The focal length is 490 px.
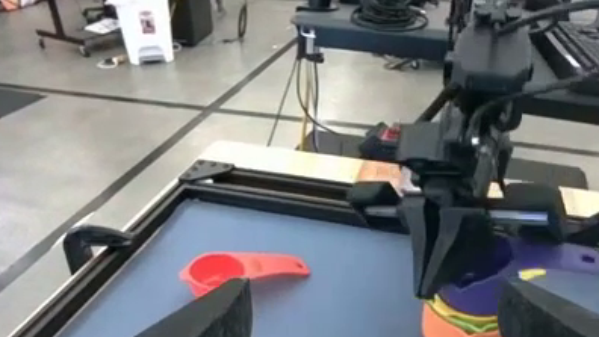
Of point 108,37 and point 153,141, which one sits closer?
point 153,141

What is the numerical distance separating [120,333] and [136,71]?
12.100ft

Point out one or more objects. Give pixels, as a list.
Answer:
- purple cup [498, 269]

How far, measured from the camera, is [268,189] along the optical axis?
2.253 ft

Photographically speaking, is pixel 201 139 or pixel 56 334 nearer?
pixel 56 334

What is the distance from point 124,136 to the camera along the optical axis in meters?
2.87

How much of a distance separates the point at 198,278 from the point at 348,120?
2.55 m

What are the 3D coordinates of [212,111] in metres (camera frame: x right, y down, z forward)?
(-0.544, -0.357, 3.192)

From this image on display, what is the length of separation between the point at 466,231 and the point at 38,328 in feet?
1.31

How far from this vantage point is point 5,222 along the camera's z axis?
2.15m

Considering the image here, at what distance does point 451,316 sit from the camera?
15.75 inches

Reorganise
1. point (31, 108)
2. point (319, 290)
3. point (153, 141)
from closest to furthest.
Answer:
point (319, 290)
point (153, 141)
point (31, 108)

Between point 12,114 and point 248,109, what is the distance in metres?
1.46

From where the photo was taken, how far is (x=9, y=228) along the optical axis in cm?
210.9

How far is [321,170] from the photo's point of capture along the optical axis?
0.73 m

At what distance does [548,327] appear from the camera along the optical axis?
8.0 centimetres

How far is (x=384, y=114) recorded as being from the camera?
3046 mm

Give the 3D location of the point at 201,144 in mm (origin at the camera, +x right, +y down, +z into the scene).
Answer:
(-533, -129, 2773)
